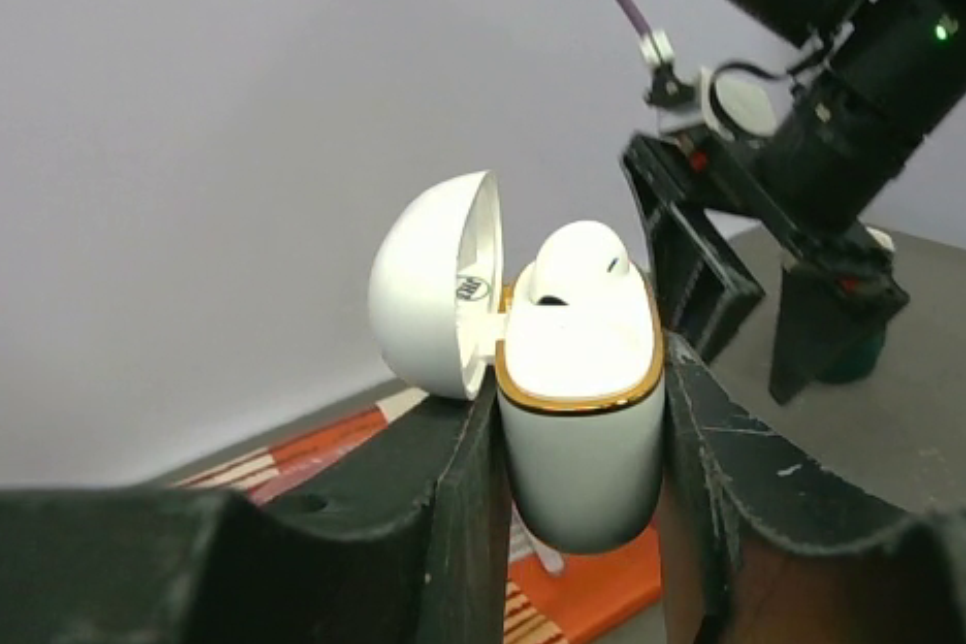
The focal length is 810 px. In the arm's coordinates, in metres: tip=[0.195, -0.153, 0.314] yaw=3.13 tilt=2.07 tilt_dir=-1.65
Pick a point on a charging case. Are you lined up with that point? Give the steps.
Charging case: pixel (572, 341)
Going straight down, the gripper lands: below the picture
Error right in the picture ≈ 0.001 m
Error up in the picture ≈ -0.037 m (as if seen from straight overhead; perspective puts the point's pixel above the landing spot)
Picture right, in the arm's axes = (cos(yaw), sin(yaw)) = (cos(3.13), sin(3.13)) = (-1.000, 0.012)
Picture up, in the arm's axes = (-sin(yaw), cos(yaw)) = (-0.012, -1.000)
Move = error right × picture right + error up × picture up = 0.001 × (-1.000, 0.012) + (-0.037) × (-0.012, -1.000) = (-0.001, 0.037) m
New position = tip + move = (0.195, -0.153) + (-0.001, 0.037) = (0.194, -0.116) m
Length of the move = √((-0.001)² + 0.037²) = 0.037 m
Lined up (within 0.02 m)? 0.037 ≥ 0.02, so no
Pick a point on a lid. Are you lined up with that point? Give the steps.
Lid: pixel (434, 283)
Going straight down, the gripper lands: below the picture
Error right in the picture ≈ -0.015 m
Error up in the picture ≈ -0.040 m (as if seen from straight overhead; perspective puts the point's pixel above the landing spot)
Picture right, in the arm's axes = (cos(yaw), sin(yaw)) = (cos(3.13), sin(3.13)) = (-1.000, 0.012)
Picture up, in the arm's axes = (-sin(yaw), cos(yaw)) = (-0.012, -1.000)
Move = error right × picture right + error up × picture up = -0.015 × (-1.000, 0.012) + (-0.040) × (-0.012, -1.000) = (0.015, 0.040) m
New position = tip + move = (0.195, -0.153) + (0.015, 0.040) = (0.210, -0.113) m
Length of the move = √(0.015² + 0.040²) = 0.043 m
Lined up (within 0.02 m)? 0.043 ≥ 0.02, so no
